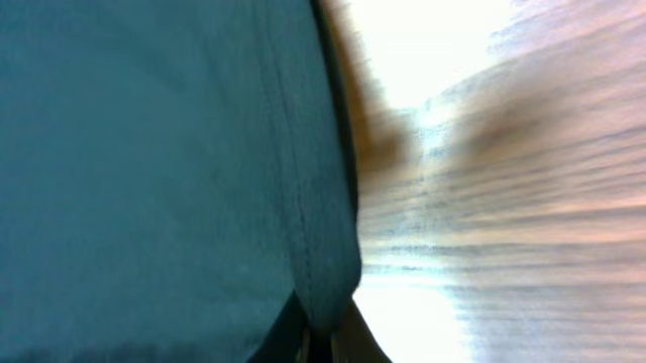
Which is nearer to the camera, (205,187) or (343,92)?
(343,92)

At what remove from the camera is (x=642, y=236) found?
10.2cm

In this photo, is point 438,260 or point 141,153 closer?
point 438,260

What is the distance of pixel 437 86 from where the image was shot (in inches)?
4.41

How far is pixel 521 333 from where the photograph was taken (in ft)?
0.405

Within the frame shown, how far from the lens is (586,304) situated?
0.113 meters

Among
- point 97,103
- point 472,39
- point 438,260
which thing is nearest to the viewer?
point 472,39

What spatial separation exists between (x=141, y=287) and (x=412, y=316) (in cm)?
13.6

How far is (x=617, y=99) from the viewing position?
96 mm

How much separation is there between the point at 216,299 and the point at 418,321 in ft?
0.308

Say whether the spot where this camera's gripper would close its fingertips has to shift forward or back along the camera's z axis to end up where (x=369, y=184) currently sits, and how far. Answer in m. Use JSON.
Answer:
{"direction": "forward", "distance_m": 0.035}

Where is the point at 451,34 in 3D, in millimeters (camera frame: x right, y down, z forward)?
(43, -48, 107)

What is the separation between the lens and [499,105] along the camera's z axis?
0.107 metres

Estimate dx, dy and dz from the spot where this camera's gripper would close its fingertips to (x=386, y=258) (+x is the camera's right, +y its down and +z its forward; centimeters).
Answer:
(2.7, -0.3, 4.0)

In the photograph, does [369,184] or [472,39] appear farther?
[369,184]

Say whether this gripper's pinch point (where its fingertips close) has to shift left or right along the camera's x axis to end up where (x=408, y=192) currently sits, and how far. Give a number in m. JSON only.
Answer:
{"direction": "right", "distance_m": 0.034}

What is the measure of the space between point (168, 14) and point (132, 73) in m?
0.030

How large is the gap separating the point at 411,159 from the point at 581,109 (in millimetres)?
53

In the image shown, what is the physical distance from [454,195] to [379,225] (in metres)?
0.031

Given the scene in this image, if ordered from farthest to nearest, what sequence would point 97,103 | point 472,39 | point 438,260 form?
point 97,103 → point 438,260 → point 472,39

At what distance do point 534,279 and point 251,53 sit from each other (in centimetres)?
13.3

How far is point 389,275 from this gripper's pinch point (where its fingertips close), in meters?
0.051

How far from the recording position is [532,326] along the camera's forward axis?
121 millimetres

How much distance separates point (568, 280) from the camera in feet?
0.371

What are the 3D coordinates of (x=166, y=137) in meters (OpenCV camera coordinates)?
(-0.070, -0.019, 0.147)

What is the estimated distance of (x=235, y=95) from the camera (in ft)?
0.429

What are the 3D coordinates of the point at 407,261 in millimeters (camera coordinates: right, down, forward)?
(35, 33, 132)
